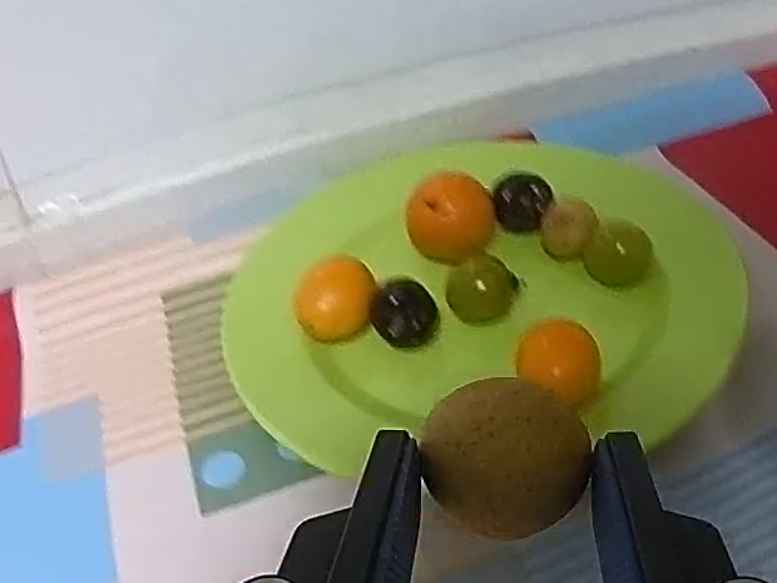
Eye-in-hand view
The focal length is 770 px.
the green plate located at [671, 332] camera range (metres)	0.30
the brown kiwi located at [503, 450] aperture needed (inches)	1
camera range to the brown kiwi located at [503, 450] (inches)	5
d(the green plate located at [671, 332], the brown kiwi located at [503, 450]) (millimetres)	194
